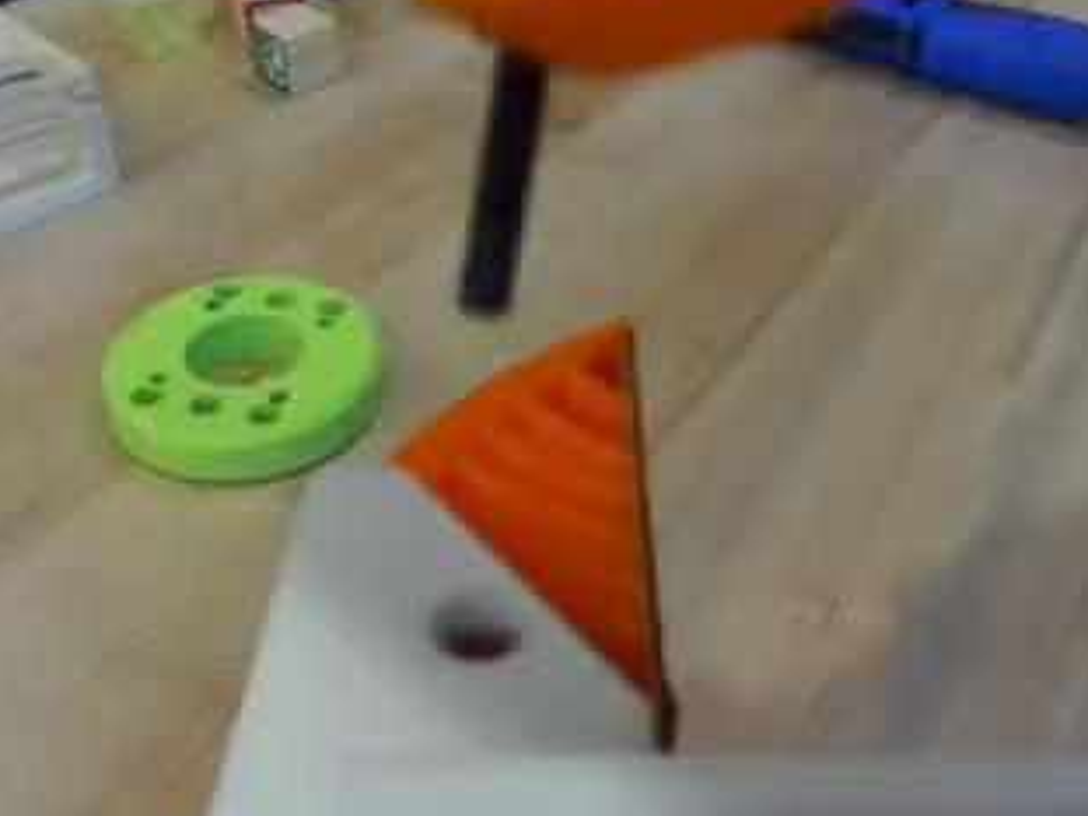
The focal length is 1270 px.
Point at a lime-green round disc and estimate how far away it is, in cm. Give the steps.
Pixel: (246, 369)
Edge pixels: (103, 379), (383, 379)
Apparent size = 383 - 103 = 280 px
Real size ~ 8.7 cm
Depth = focal length * real size / apparent size = 1270 * 8.7 / 280 = 39.5 cm
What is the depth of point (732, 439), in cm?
42.3
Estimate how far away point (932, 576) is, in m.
0.381
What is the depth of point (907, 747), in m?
0.333
